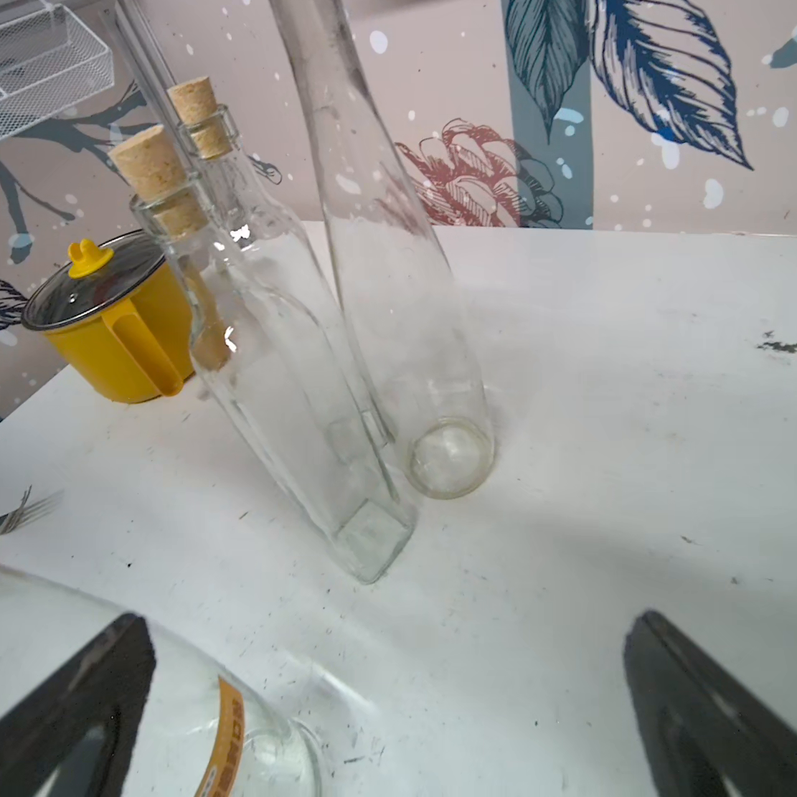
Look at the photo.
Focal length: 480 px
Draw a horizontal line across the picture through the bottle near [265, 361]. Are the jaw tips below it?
Yes.

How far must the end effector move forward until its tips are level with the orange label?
0.032 m.

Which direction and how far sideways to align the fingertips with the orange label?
Left: 0.061 m.

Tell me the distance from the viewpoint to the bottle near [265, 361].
0.221 m.

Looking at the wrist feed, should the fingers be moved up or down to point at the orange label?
Down.

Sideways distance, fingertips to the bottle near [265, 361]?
Left: 0.058 m.

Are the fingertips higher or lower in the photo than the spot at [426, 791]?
Higher.

